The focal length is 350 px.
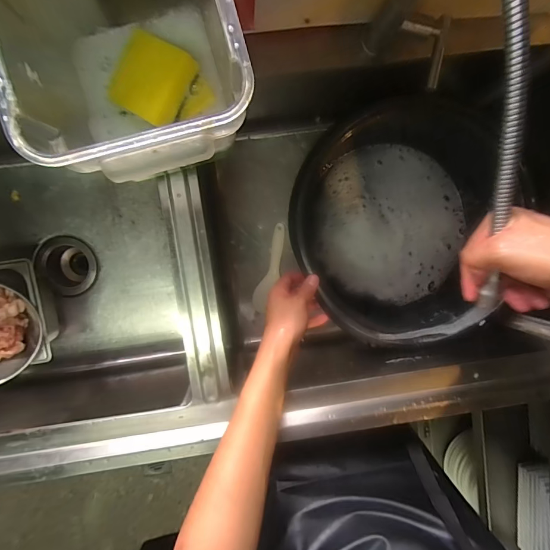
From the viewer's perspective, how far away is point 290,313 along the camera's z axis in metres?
0.462

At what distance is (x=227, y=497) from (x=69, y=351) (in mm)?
501

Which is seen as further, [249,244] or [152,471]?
[152,471]

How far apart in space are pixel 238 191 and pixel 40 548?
5.400 feet

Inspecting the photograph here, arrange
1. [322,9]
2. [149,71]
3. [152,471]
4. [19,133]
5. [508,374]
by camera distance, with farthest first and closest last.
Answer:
[152,471] > [508,374] > [322,9] > [149,71] > [19,133]

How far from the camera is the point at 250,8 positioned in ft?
1.300

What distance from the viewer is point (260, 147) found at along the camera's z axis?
66.7cm

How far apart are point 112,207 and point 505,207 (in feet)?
2.027

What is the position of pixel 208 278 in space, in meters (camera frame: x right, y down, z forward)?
(-0.086, 0.004, 0.457)

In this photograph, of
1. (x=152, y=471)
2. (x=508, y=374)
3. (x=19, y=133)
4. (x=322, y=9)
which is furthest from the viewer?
(x=152, y=471)

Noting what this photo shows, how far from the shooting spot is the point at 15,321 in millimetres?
593

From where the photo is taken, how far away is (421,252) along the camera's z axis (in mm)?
690

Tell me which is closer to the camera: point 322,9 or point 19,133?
point 19,133

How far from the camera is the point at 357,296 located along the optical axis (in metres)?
0.684

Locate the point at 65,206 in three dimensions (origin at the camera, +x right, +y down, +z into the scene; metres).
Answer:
(-0.388, -0.126, 0.657)

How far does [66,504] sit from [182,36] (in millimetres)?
1614

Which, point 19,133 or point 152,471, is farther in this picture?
point 152,471

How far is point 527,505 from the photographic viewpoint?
33.70 inches

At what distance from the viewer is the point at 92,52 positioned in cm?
36.9

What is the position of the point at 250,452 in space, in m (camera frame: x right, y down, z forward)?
(-0.026, 0.192, 0.384)

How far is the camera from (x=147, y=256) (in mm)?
676

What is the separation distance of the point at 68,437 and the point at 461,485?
109.2 centimetres

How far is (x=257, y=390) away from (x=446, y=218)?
50.8 cm
